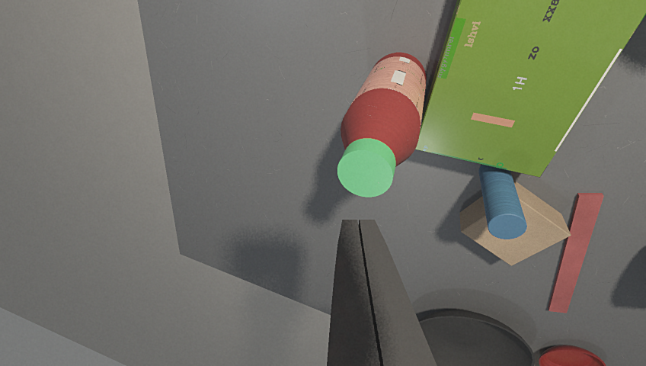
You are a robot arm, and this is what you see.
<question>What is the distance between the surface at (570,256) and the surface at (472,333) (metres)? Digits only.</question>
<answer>0.19</answer>
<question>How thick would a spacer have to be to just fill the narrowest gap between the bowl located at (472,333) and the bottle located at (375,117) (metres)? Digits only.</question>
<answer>0.27</answer>
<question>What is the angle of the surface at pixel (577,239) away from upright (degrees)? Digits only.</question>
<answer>90</answer>
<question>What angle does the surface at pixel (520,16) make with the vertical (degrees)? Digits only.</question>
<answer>90</answer>
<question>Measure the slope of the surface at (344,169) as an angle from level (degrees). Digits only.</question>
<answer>0</answer>
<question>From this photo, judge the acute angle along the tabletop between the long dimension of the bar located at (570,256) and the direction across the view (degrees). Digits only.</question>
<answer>77</answer>
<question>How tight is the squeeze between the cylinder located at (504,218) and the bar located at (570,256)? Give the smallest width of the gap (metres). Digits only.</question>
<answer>0.06</answer>
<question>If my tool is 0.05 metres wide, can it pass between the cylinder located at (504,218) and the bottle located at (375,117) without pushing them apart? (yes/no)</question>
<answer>Yes.</answer>
